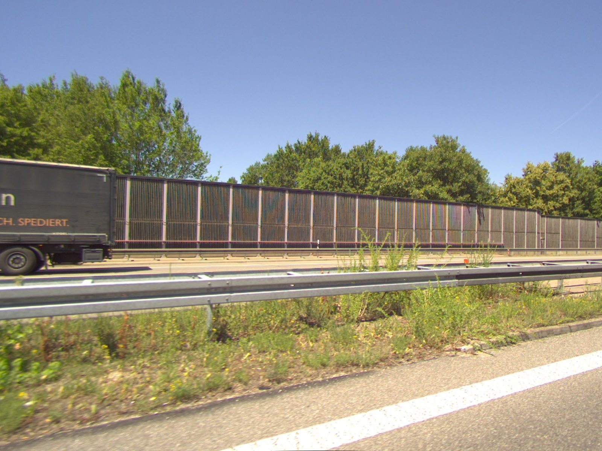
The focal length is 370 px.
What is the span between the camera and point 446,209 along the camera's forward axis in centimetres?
3355

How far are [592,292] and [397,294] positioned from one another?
3.90 m

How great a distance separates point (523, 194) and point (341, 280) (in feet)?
160

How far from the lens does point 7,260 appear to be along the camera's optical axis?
14.9m

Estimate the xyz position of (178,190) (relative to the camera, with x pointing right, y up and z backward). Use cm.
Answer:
(-750, 204, -2325)

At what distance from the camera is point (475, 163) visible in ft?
121

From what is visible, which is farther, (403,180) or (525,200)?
(525,200)

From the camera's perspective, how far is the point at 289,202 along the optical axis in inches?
1045

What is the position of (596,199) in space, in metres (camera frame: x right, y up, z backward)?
(40.17, 3.41, -48.16)

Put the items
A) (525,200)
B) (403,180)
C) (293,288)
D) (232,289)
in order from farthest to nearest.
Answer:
1. (525,200)
2. (403,180)
3. (293,288)
4. (232,289)

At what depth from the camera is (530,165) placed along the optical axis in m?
47.0

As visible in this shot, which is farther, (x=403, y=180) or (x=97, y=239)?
(x=403, y=180)

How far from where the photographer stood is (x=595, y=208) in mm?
46326

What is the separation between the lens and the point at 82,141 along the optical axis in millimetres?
22549

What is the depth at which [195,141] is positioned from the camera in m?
27.5

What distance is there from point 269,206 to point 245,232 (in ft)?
7.98

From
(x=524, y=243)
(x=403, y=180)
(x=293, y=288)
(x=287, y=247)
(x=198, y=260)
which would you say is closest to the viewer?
(x=293, y=288)

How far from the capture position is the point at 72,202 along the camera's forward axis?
14.4 meters

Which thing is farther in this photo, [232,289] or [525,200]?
[525,200]

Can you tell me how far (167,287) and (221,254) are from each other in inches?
783

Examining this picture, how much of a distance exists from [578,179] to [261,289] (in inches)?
2130

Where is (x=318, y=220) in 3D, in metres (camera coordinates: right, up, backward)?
(1.33, 0.33, -27.61)

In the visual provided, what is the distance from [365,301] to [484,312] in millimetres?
1847
